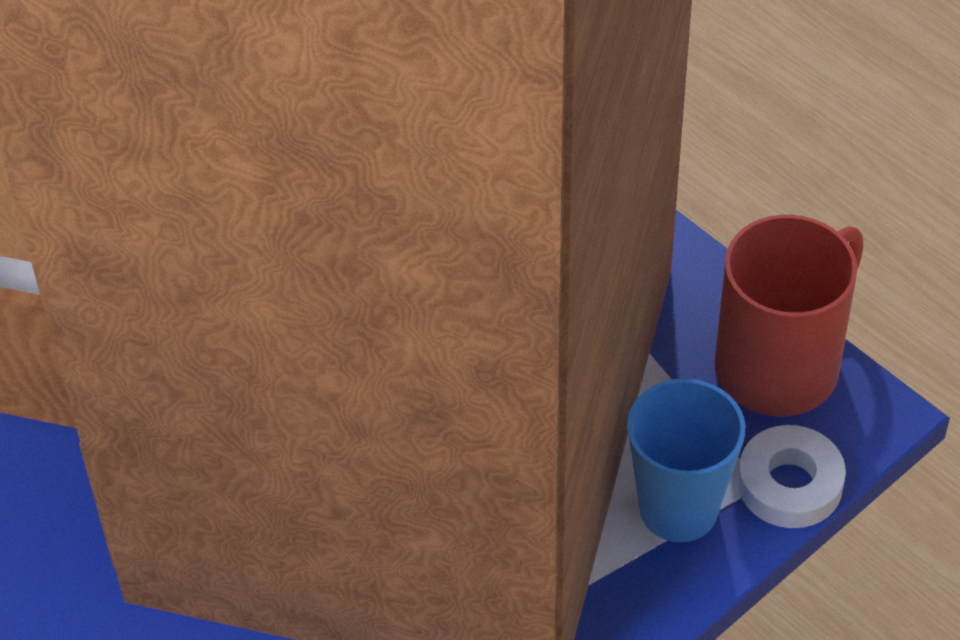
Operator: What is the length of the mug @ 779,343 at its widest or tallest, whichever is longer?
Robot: About 0.14 m.
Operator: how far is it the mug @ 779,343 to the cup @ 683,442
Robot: About 0.09 m.
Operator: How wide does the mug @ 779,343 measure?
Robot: About 0.08 m.
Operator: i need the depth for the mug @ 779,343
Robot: About 1.50 m.
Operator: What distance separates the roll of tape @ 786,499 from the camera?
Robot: About 1.50 m.
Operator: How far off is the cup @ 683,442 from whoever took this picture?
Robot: About 1.51 m.
